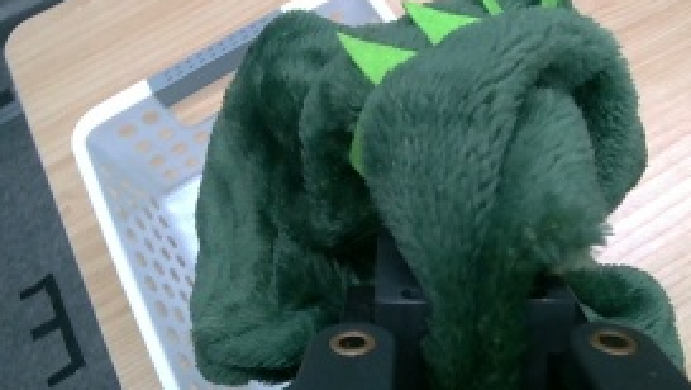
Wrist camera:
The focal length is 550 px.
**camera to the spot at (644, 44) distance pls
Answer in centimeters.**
about 33.4 cm

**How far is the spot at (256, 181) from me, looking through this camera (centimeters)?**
about 13.0 cm

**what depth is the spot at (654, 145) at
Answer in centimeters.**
about 30.5 cm

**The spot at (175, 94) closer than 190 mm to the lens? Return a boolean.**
false

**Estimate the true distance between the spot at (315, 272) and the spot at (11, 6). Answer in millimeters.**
about 1504 mm

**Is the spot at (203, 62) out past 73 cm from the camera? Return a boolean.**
false

